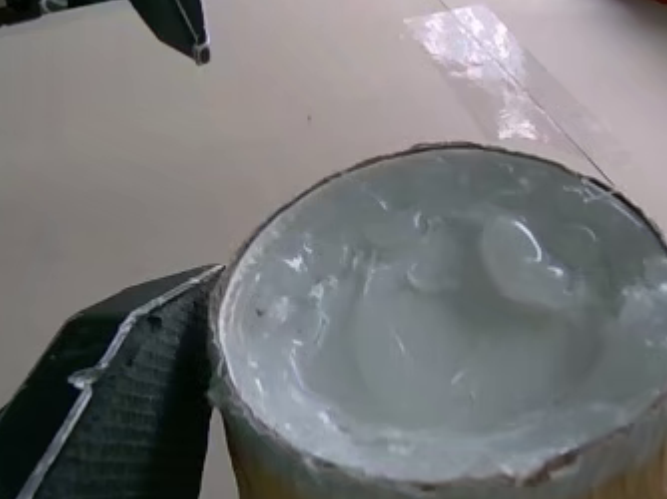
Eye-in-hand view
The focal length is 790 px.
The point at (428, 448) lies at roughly 7.3cm from the camera.
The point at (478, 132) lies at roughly 40.7cm from the camera.
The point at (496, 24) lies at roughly 50.2cm from the camera.
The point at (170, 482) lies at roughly 8.4cm from the camera.
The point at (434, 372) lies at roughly 8.1cm from the camera.
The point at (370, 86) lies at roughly 46.0cm from the camera.
